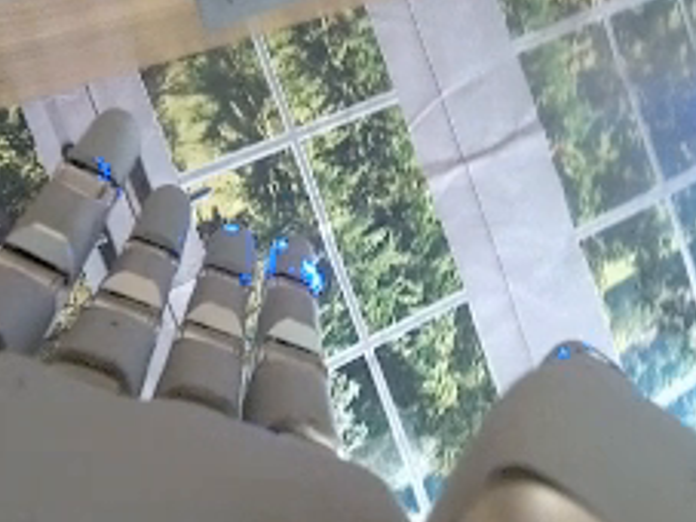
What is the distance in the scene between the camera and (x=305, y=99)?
63.2 centimetres

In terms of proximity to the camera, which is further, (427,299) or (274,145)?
(427,299)

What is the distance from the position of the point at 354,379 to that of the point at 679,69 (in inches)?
19.79

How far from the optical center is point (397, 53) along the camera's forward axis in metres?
0.67

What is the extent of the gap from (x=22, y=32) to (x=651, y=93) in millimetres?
670

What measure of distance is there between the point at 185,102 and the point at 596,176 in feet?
1.46

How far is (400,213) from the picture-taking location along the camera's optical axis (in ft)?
2.19

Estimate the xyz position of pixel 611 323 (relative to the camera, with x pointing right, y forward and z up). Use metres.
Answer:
(0.280, 0.762, -0.061)

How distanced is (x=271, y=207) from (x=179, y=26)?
18.8 cm

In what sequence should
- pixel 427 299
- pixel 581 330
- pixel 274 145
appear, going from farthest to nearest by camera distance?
pixel 581 330, pixel 427 299, pixel 274 145

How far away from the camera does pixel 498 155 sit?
2.336 ft

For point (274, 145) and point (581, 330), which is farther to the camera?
point (581, 330)

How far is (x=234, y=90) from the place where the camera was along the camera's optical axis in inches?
23.84

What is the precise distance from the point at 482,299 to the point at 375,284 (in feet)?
0.39

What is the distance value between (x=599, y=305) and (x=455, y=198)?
20.1cm

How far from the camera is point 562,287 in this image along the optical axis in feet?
2.43

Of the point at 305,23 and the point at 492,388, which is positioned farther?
the point at 492,388

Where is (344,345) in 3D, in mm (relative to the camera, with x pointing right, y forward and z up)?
(-5, 648, -72)

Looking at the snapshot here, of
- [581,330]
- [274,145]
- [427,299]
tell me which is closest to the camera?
[274,145]

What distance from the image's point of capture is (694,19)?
0.82 meters

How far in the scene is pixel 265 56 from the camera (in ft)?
2.02

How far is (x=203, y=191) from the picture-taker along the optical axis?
595 mm

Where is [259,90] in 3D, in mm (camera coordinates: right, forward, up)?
(-83, 615, 144)
